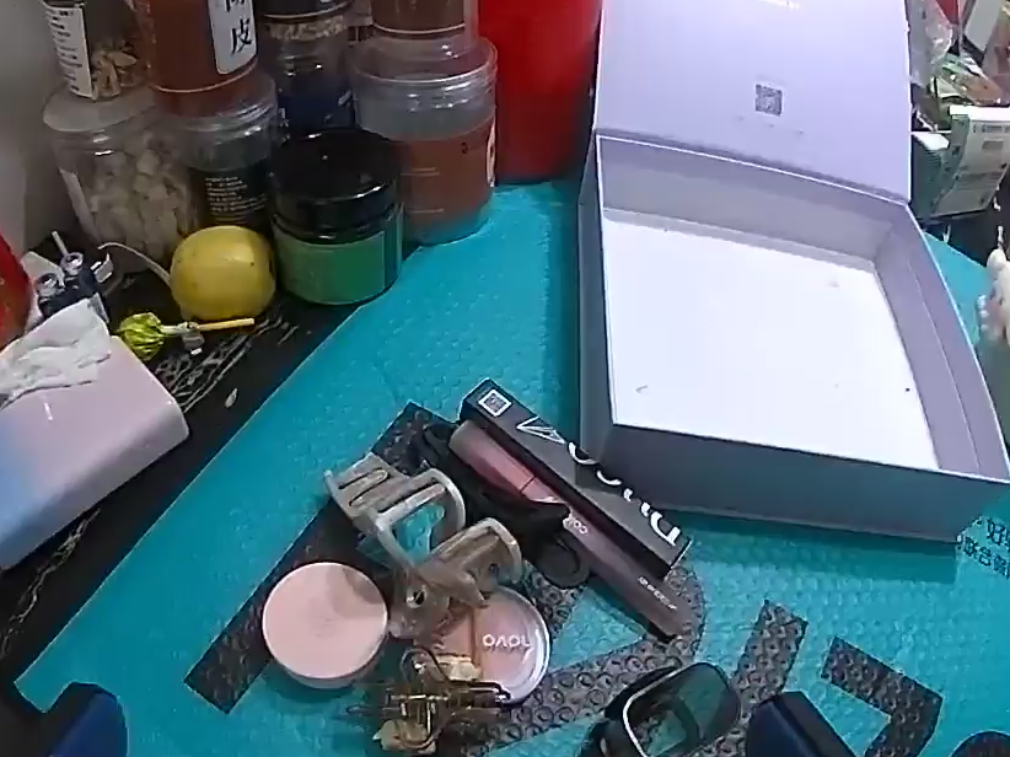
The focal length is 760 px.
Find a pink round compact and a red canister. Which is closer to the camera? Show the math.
Pink round compact: at (324, 621), depth: about 29.3 cm
Red canister: at (537, 48), depth: about 39.3 cm
Compare the depths: 29.3 < 39.3
Closer to the camera: pink round compact
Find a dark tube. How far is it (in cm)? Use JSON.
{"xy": [504, 471], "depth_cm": 33.0}
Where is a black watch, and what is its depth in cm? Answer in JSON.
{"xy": [664, 714], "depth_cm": 29.5}
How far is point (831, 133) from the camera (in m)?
0.40
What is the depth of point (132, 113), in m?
0.35
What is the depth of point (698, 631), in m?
0.32
